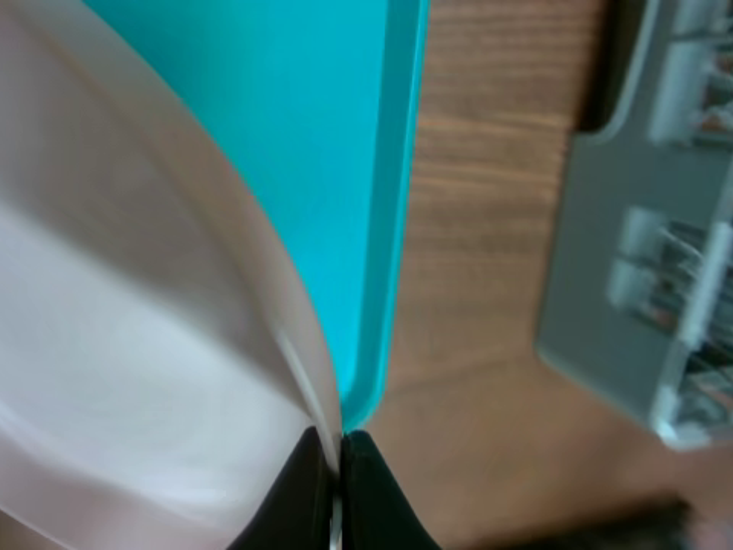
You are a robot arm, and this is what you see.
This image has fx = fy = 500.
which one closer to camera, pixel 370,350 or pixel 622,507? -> pixel 370,350
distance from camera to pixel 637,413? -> 29.3 cm
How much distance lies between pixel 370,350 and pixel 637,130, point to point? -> 19.6 cm
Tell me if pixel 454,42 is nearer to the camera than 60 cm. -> yes
